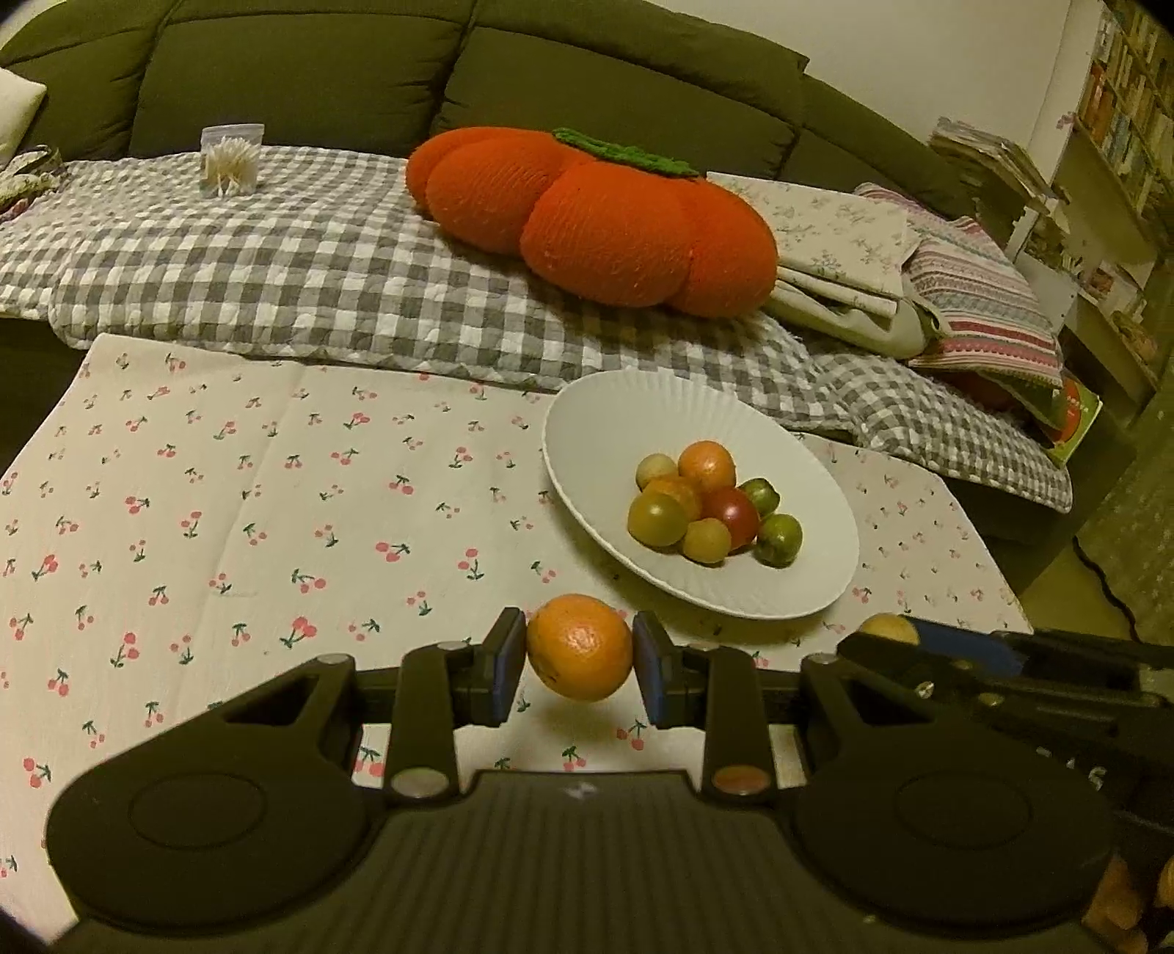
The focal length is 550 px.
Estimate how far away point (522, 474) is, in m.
0.33
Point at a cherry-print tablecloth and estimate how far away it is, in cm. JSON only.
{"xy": [219, 514], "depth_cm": 24.0}
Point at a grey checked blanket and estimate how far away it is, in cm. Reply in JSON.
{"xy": [293, 271], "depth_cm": 33.6}
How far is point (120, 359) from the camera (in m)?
0.28
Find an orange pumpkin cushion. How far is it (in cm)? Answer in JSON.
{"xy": [608, 219], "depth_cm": 35.6}
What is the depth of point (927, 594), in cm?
35.8
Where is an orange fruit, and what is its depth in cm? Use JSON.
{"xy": [579, 646], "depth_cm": 14.5}
